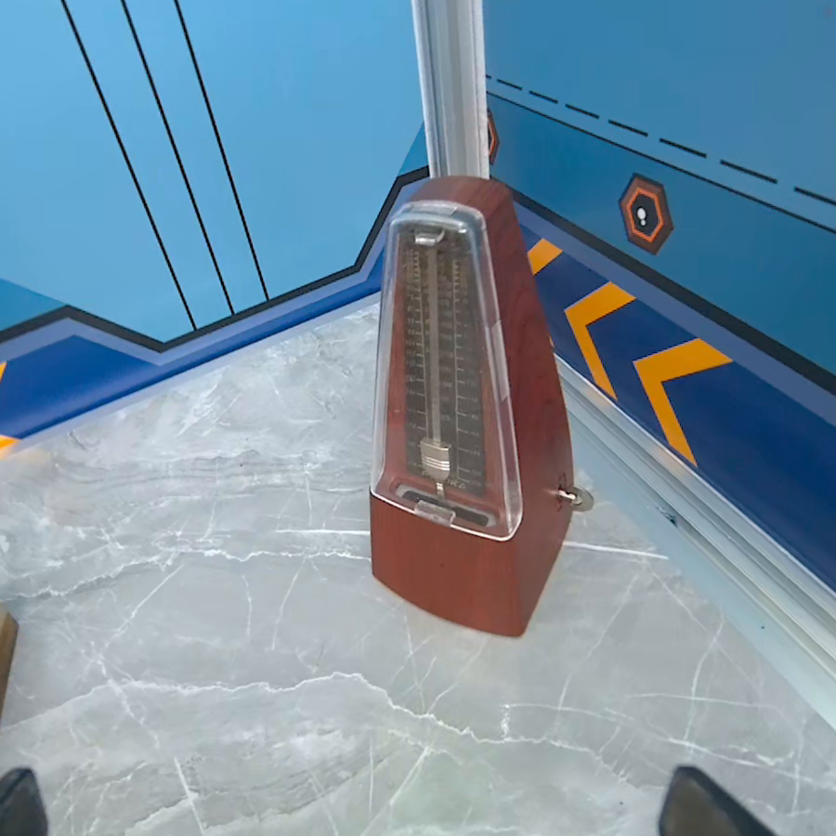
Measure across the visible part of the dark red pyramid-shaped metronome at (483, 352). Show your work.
Actual size ≈ 20.3 cm
Opposite edges: (469, 626), (492, 181)
Size in the image = √((492 - 469)² + (626 - 181)²) = 446 px
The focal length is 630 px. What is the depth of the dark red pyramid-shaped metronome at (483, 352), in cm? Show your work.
Depth = focal length · actual size / size in the image = 630 · 20.3 / 446 = 28.7 cm
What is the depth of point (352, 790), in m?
0.291
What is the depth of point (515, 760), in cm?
28.7
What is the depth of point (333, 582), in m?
0.374
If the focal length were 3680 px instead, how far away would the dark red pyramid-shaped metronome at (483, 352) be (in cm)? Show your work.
Depth = focal length · actual size / size in the image = 3680 · 20.3 / 446 = 167.5 cm
